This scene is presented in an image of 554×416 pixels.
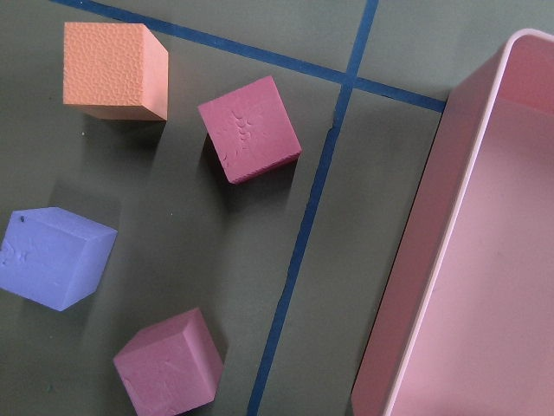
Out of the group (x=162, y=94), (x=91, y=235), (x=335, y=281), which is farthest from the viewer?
(x=335, y=281)

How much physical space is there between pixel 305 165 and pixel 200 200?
9.9 cm

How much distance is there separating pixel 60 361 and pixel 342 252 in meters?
0.28

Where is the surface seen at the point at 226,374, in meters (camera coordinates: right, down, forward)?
(-0.047, 0.154, 0.367)

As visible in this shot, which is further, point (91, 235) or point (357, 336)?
point (357, 336)

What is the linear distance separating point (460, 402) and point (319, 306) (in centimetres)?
15.6

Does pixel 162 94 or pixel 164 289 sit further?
pixel 164 289

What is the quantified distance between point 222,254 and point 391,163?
0.566 ft

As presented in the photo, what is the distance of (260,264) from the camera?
14.24 inches

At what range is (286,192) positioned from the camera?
35.8cm

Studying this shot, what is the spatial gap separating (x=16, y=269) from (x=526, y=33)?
391 millimetres

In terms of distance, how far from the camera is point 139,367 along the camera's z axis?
30.7 cm

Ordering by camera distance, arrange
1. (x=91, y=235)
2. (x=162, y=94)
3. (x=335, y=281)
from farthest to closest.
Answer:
(x=335, y=281)
(x=162, y=94)
(x=91, y=235)

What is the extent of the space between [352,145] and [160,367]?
242 mm

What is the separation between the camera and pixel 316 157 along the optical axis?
35.7cm

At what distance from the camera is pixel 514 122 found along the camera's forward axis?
1.158 feet

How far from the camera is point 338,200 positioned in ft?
1.18

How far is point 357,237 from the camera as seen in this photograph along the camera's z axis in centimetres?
36.0

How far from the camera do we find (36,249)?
0.30 m

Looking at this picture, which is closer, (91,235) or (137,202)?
(91,235)

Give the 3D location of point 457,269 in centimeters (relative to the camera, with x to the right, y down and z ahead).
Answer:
(16.1, 5.7, 35.9)

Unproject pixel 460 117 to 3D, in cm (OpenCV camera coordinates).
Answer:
(13.6, -6.7, 30.0)

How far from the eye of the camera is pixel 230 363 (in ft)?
1.20
